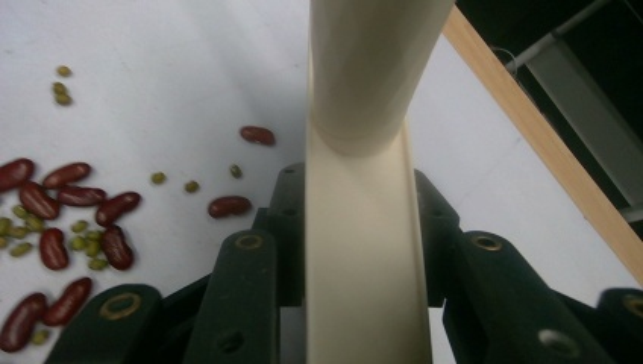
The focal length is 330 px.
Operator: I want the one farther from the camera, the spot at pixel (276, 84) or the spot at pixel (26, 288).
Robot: The spot at pixel (276, 84).
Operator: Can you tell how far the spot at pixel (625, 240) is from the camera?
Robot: 0.304 m.
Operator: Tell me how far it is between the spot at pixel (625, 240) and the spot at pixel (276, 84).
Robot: 0.349 m.
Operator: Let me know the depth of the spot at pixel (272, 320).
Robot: 0.052 m.
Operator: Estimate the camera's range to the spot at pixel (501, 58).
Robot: 1.441 m.
